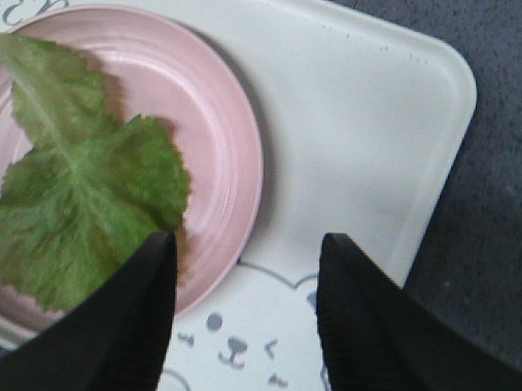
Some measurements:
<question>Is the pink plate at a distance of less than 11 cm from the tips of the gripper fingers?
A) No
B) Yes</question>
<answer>A</answer>
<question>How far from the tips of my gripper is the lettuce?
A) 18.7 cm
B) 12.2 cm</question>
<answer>A</answer>
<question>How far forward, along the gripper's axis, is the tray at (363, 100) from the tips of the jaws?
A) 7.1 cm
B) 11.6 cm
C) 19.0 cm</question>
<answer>C</answer>
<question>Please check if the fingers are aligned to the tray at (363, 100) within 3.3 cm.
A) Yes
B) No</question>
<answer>B</answer>
